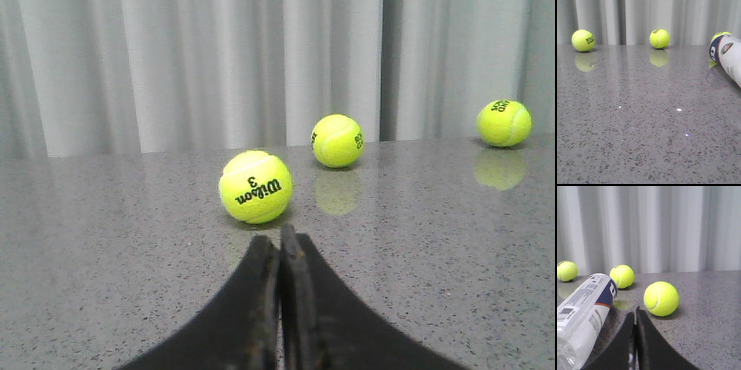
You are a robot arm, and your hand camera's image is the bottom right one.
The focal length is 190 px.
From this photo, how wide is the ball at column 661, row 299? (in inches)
around 2.6 in
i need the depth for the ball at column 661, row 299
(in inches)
around 13.2 in
